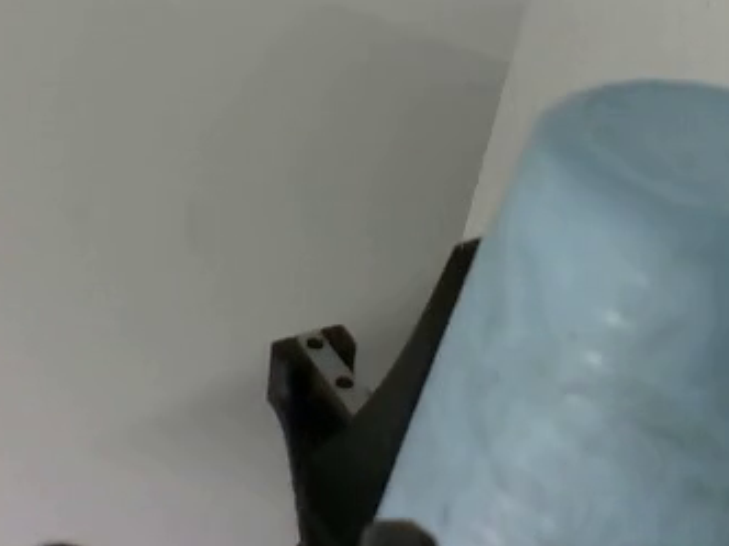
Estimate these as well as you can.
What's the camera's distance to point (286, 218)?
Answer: ~126 centimetres
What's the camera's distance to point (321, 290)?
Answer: ~128 centimetres
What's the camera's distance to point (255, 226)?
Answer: ~125 centimetres
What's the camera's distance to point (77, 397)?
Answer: ~121 centimetres
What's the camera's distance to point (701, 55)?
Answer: ~89 centimetres
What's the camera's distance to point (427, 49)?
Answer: ~131 centimetres
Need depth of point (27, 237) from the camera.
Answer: ~119 centimetres
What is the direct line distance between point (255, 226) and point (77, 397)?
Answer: ~23 centimetres
